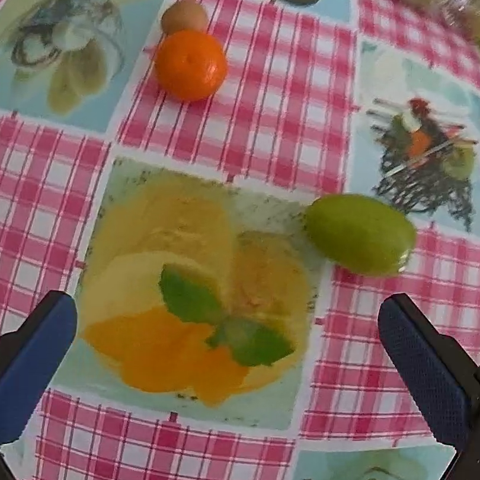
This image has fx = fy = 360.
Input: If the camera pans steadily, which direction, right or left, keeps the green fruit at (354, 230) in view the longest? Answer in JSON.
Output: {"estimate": "right"}
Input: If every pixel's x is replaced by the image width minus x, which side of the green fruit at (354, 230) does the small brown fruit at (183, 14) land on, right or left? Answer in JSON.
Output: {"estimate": "right"}
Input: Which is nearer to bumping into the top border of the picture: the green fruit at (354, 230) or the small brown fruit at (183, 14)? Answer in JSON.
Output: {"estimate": "the small brown fruit"}
